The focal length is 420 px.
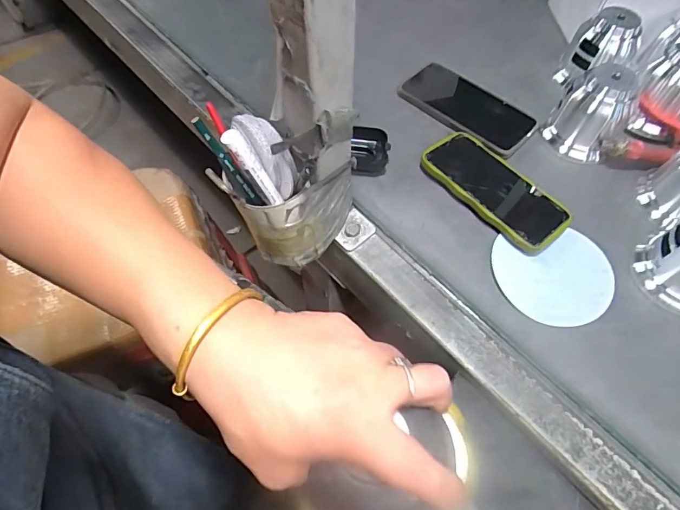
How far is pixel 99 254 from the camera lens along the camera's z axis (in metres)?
0.216

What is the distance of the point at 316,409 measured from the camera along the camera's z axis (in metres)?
0.191

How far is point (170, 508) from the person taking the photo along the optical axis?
0.421 meters

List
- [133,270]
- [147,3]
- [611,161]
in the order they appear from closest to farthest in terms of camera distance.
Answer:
[133,270], [611,161], [147,3]

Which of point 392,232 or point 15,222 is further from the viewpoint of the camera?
point 392,232

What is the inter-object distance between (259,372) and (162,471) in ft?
1.016

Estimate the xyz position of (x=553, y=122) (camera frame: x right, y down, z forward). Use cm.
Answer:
(26.2, -16.3, 52.2)

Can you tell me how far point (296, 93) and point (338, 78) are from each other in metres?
0.040

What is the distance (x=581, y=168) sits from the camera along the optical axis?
50.3 centimetres

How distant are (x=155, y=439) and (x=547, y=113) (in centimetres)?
57.9

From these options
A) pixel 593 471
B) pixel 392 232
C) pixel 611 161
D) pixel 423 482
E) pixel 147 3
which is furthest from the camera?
pixel 147 3

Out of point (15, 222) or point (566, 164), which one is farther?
point (566, 164)

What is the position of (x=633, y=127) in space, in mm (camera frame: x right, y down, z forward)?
(371, -161, 536)

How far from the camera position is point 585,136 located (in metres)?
0.485

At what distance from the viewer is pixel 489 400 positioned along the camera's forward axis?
0.377 meters

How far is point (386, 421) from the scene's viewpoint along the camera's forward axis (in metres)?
0.194

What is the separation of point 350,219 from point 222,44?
13.95 inches

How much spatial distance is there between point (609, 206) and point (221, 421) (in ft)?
1.561

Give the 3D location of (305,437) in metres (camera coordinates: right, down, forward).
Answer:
(-0.015, 0.082, 0.190)

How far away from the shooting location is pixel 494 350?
379 millimetres

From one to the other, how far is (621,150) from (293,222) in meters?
0.371

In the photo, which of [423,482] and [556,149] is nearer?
[423,482]

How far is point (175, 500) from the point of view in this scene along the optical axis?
434 millimetres
